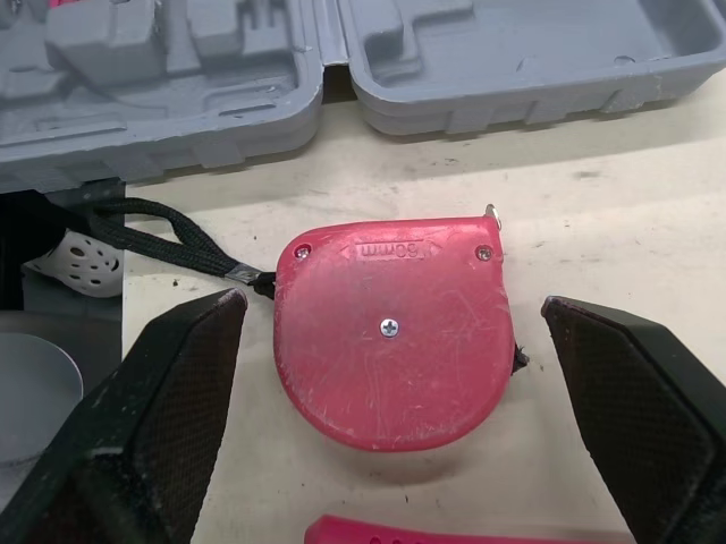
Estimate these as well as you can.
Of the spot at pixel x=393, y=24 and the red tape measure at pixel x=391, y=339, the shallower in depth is the red tape measure at pixel x=391, y=339.
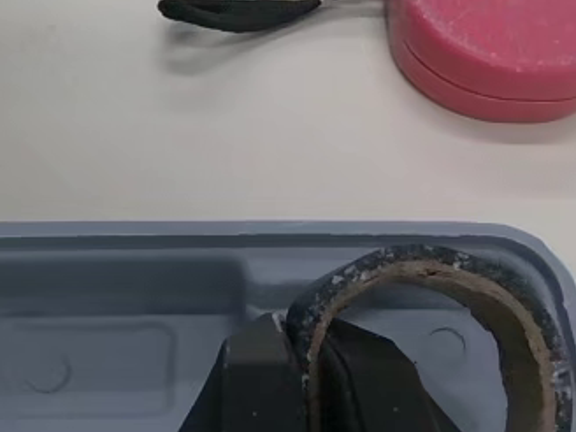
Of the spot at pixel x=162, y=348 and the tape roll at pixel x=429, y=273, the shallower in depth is the tape roll at pixel x=429, y=273.
